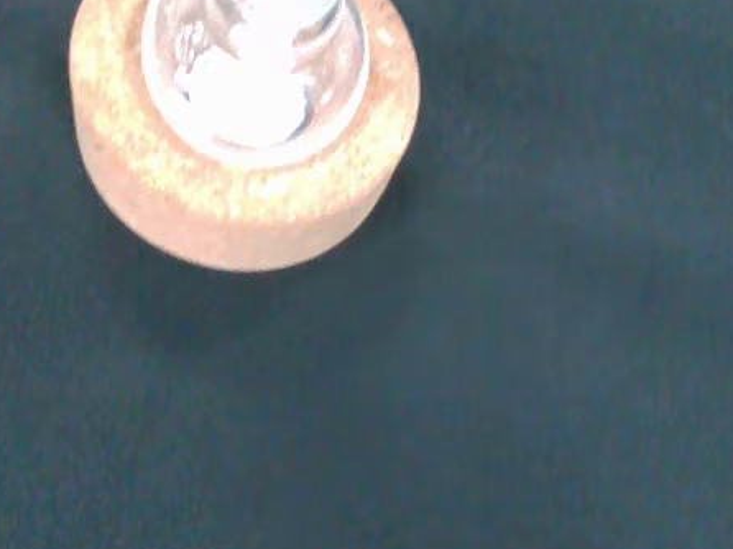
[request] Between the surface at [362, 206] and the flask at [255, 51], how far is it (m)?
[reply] 0.045 m
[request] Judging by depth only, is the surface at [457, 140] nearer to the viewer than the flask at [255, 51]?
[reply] no
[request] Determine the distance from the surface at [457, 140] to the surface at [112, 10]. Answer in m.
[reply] 0.095 m
